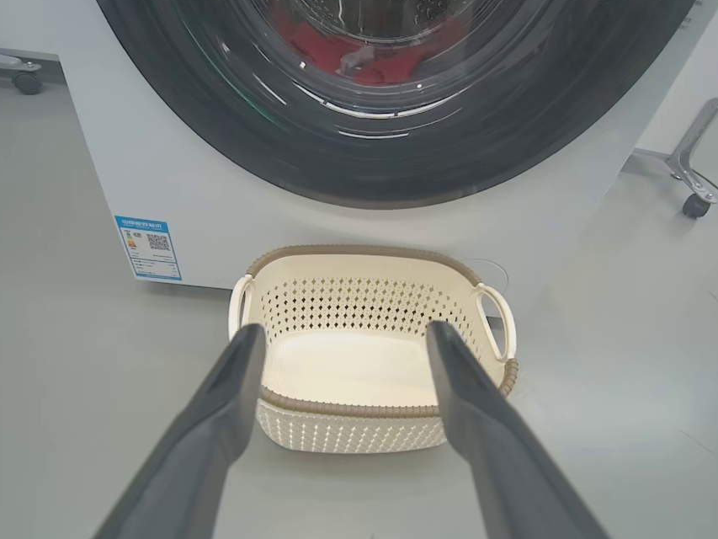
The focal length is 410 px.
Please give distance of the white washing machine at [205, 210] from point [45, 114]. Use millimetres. The segment joining the white washing machine at [205, 210] and point [45, 114] has a length of 548 mm.
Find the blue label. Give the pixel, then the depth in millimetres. [149, 248], 453 mm
